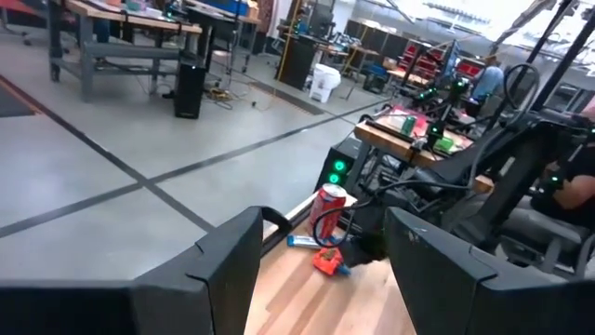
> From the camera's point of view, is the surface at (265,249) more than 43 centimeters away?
yes
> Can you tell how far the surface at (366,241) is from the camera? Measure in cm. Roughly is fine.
55
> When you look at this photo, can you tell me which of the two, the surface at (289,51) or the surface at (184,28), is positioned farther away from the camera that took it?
surface at (289,51)
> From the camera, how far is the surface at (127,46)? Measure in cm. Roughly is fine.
312
